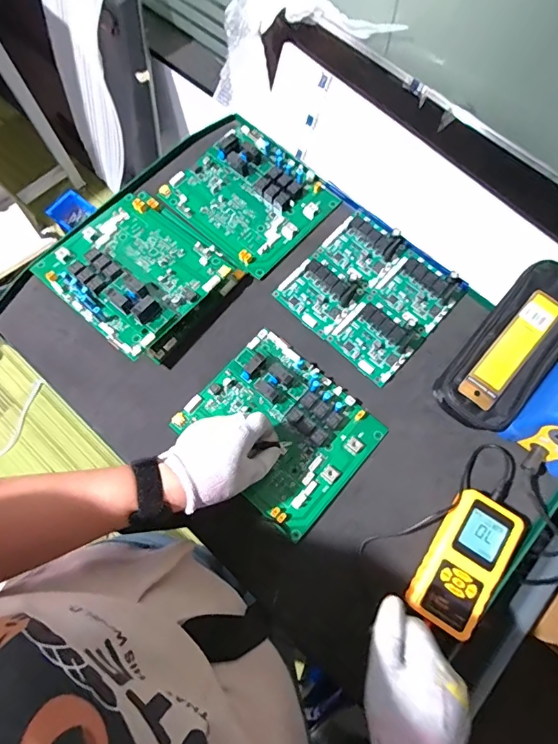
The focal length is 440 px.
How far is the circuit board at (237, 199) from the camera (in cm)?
62.9
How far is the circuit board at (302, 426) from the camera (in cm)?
52.3
